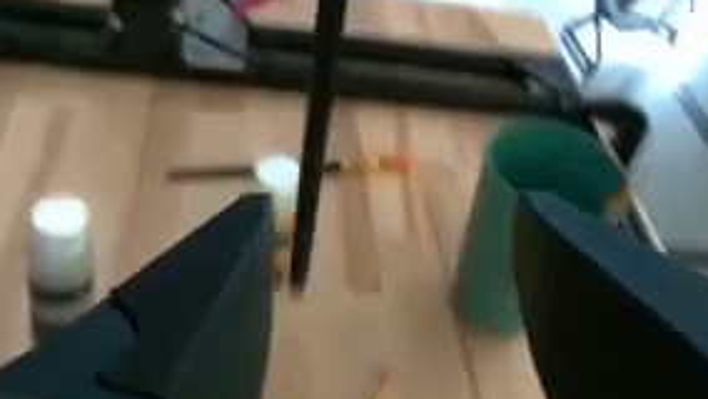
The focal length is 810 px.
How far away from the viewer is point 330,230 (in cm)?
57.1

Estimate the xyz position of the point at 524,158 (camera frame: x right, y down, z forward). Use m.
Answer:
(0.104, -0.026, 0.501)

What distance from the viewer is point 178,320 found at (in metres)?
0.072

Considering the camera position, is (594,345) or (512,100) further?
(512,100)

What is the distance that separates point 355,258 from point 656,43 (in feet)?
8.166

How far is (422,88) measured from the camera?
693 mm

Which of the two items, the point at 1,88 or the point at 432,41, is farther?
the point at 432,41

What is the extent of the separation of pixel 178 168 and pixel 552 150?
0.858 ft

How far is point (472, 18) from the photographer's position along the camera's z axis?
82.7 cm

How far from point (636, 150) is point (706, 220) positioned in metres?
1.515

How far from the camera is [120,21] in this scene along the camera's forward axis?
627 millimetres

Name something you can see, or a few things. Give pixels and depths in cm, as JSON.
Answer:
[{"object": "green cup", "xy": [492, 250], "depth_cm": 48.5}]

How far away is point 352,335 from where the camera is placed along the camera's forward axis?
0.512m

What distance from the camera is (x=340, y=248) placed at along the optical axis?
1.843ft

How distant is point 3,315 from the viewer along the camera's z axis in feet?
1.539

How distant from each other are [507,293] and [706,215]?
178.8 cm

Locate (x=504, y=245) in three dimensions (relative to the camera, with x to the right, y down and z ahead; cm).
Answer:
(8.6, 2.5, 47.5)

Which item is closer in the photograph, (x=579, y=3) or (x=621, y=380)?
(x=621, y=380)
